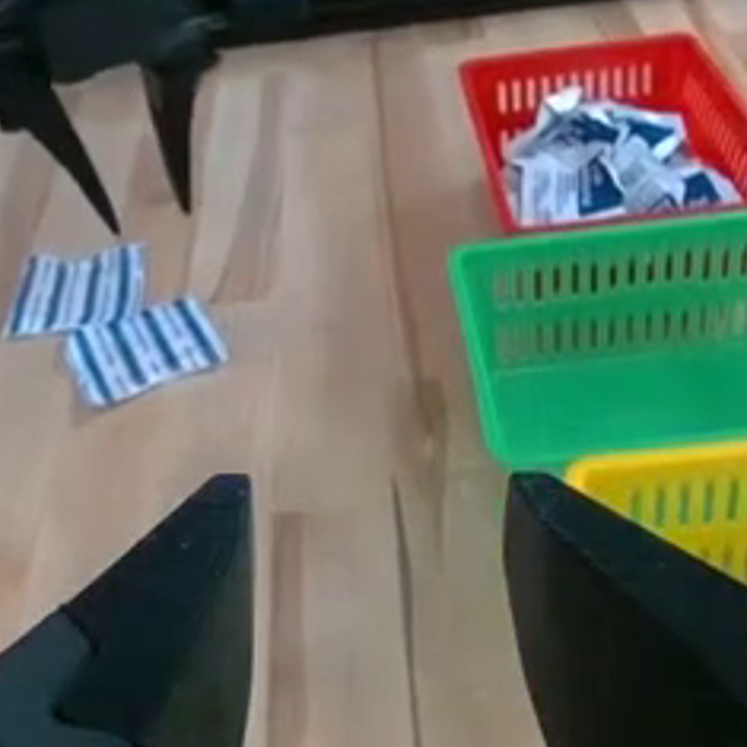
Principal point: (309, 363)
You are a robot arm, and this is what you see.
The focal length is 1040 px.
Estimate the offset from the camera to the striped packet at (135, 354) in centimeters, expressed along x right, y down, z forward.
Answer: (-7.4, 0.1, 45.3)
